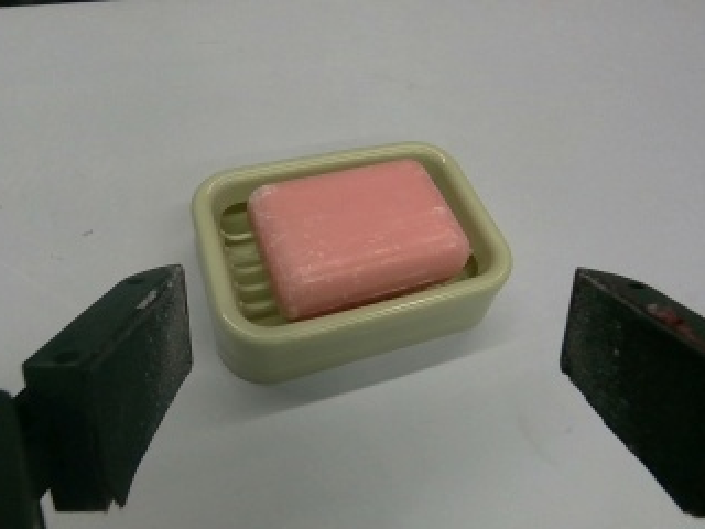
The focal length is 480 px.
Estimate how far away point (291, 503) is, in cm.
16.7
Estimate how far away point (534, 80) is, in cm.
32.7
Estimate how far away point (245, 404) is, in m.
0.183
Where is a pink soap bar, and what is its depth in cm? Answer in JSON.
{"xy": [360, 236], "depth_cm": 17.8}
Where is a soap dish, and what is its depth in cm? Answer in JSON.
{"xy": [274, 349], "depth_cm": 16.8}
